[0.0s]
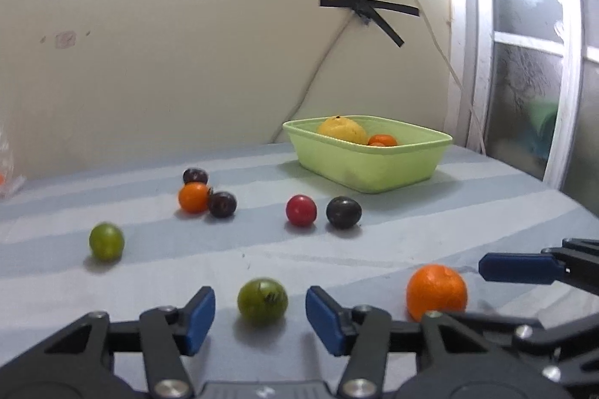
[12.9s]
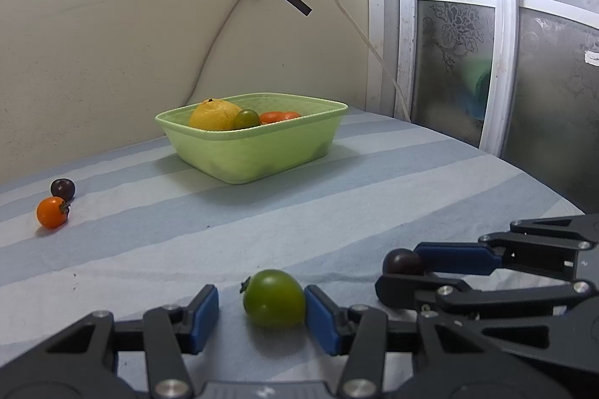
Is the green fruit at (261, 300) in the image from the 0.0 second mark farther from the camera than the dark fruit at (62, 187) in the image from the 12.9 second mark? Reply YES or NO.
NO
